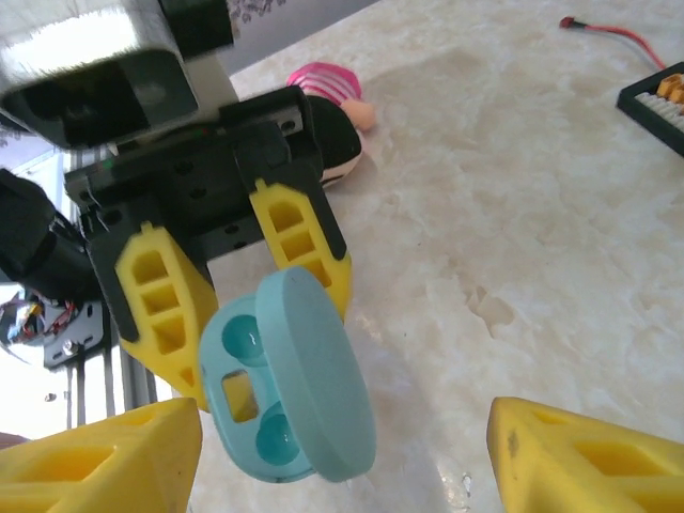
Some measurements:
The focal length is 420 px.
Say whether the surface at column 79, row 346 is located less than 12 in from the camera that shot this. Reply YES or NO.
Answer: NO
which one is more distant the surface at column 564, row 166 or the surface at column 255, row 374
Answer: surface at column 564, row 166
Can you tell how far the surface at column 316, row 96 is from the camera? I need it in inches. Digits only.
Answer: 16.5
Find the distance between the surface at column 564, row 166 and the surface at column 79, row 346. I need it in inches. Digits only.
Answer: 19.7
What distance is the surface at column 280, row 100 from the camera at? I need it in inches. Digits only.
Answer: 6.5
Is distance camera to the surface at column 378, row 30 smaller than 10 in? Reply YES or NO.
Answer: NO
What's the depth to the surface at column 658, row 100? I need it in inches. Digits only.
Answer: 14.9
